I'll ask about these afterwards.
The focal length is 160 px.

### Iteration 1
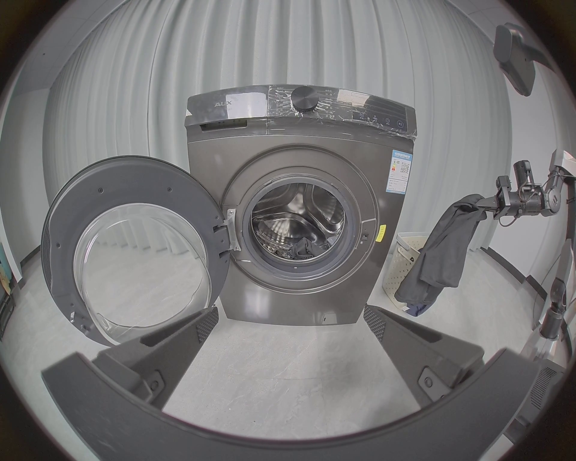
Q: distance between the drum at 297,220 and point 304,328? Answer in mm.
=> 498
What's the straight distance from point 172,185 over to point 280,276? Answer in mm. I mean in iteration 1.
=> 400

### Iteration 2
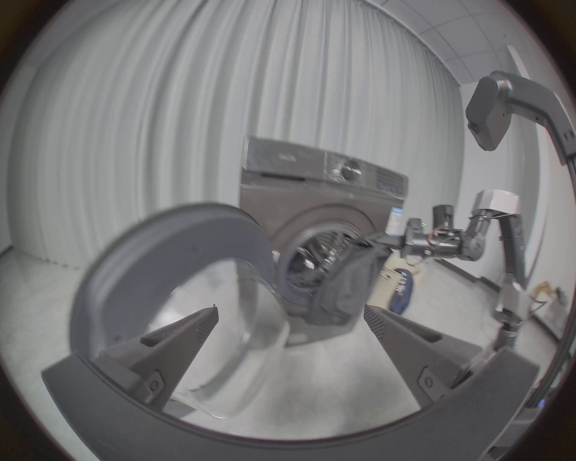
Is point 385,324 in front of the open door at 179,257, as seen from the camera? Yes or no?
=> Yes
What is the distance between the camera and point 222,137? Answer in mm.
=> 739
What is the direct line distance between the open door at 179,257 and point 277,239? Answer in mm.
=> 314

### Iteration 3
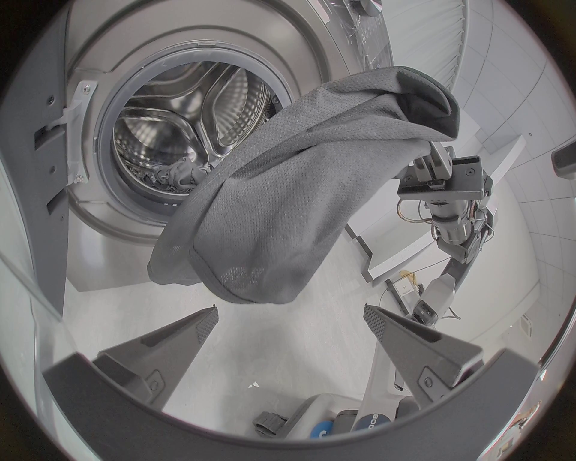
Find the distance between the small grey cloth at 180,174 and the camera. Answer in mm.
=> 315
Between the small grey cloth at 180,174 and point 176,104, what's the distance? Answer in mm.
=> 206
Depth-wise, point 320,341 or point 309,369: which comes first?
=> point 309,369
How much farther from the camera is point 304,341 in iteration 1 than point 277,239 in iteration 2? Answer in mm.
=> 117

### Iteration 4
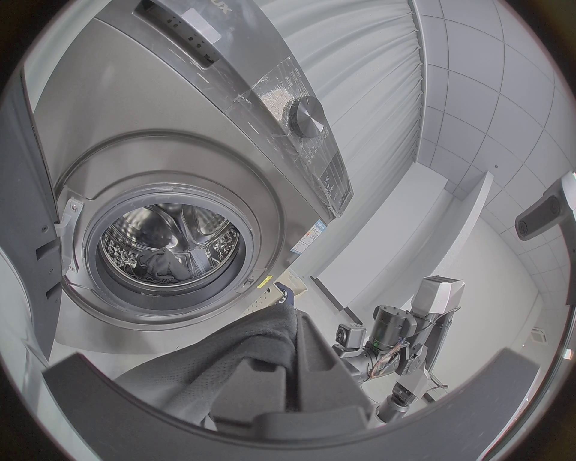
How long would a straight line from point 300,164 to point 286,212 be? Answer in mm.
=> 100
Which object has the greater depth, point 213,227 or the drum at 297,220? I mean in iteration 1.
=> drum at 297,220
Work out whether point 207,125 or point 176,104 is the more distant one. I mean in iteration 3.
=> point 207,125

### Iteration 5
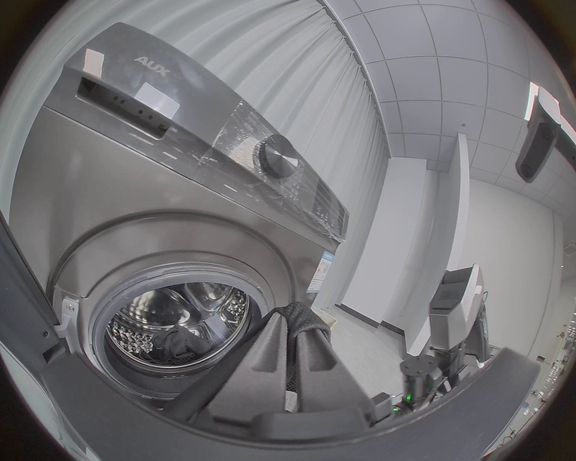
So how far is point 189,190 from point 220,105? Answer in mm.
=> 103
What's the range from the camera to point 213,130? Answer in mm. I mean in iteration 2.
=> 714
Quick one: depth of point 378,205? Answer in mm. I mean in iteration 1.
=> 382
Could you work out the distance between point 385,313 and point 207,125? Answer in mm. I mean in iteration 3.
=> 581
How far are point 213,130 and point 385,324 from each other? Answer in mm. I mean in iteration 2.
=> 990
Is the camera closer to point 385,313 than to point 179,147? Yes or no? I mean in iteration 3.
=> Yes
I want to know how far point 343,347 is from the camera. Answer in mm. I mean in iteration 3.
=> 800
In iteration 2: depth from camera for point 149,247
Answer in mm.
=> 115
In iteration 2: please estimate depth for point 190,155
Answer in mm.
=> 722
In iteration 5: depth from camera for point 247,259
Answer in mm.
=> 235
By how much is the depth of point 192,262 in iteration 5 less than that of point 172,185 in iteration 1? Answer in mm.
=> 80
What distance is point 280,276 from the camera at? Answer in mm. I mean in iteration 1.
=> 503
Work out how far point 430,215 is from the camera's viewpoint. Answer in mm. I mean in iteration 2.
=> 1436
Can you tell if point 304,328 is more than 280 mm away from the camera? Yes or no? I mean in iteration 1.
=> Yes
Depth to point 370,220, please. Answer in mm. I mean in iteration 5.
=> 2307
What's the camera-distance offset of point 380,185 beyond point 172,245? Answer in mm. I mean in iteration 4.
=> 1349
